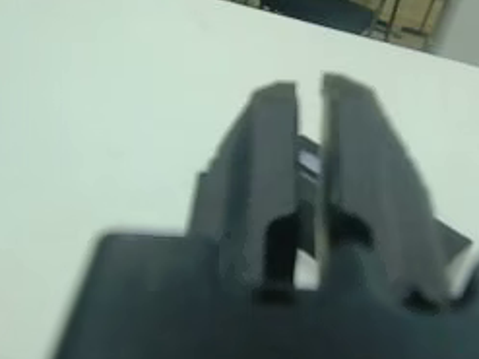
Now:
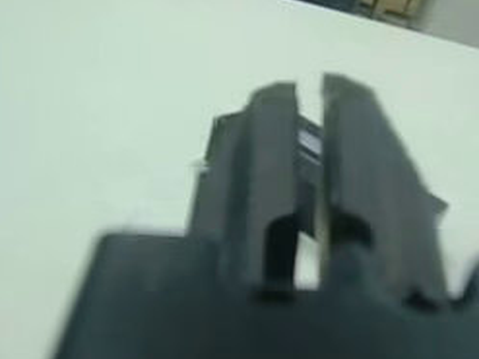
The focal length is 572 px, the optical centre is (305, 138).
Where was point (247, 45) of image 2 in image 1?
[268, 73]
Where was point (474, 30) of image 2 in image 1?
out of view
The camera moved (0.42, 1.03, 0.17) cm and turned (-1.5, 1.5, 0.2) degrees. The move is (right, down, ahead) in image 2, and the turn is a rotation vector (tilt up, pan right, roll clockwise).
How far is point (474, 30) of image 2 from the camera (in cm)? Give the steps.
Same point in image 1: out of view, so can't triangulate
Depth by eye ≈ 295.0 cm
